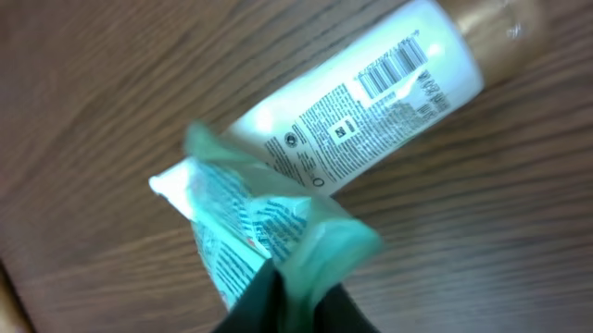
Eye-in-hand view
the spot at (543, 313) camera range:
165 millimeters.
the spot at (384, 277) camera range:
190 millimeters.
the spot at (134, 190) camera range:
243 millimeters.
